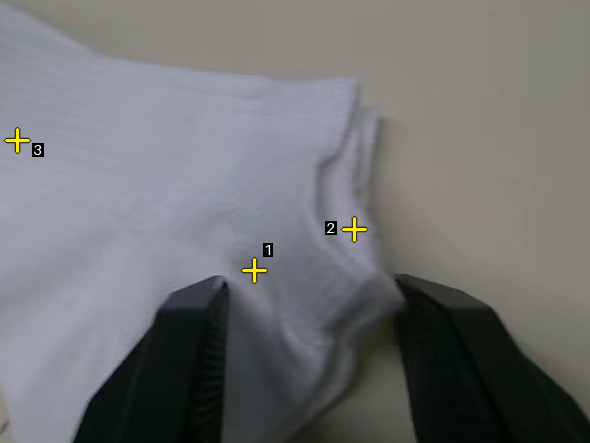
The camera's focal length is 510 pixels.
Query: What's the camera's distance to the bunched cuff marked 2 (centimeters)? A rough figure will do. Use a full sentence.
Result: The bunched cuff marked 2 is at a depth of 9cm.
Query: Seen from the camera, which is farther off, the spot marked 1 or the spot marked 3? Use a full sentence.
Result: From the camera's viewpoint, the farther of the spot marked 1 and the spot marked 3 is the spot marked 3.
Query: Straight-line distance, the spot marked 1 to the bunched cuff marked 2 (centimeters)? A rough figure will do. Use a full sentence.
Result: The distance from the spot marked 1 to the bunched cuff marked 2 is 2cm.
